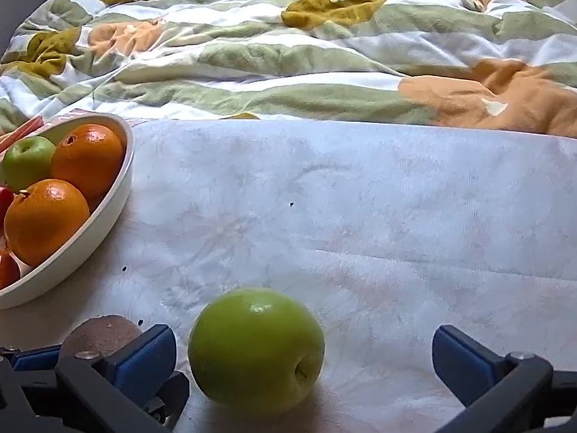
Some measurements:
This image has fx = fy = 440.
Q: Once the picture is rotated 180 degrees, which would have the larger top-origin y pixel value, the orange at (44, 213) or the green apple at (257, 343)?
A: the orange
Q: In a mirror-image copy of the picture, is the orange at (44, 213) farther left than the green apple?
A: no
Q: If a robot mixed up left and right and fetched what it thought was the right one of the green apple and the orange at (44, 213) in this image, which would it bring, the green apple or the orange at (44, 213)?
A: the orange
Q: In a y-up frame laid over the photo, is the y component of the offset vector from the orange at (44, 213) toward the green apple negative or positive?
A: negative
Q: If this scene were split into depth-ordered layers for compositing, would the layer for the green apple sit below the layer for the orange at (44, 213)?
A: no
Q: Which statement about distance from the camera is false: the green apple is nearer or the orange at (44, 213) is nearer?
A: the orange is nearer
